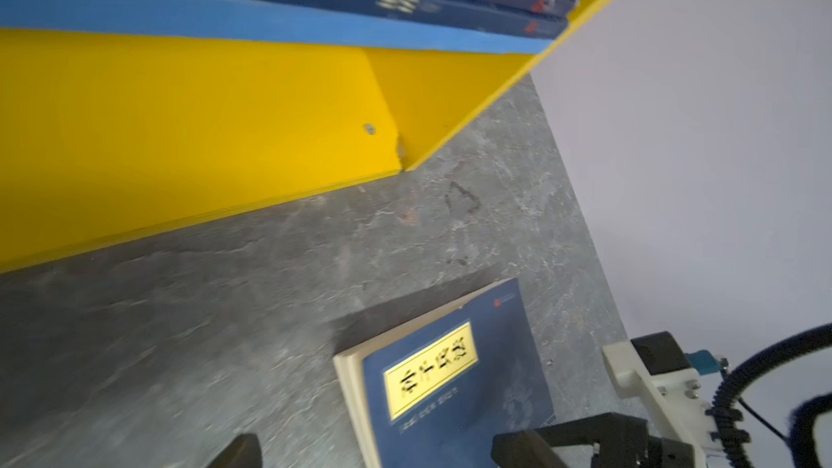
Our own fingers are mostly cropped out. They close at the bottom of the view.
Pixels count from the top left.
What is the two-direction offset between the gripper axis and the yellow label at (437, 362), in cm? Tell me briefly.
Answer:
Move 4.5 centimeters to the right and 8.0 centimeters down.
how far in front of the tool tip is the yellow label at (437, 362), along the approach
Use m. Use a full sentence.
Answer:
The approach depth from the fingertips to the yellow label at (437, 362) is about 0.125 meters.
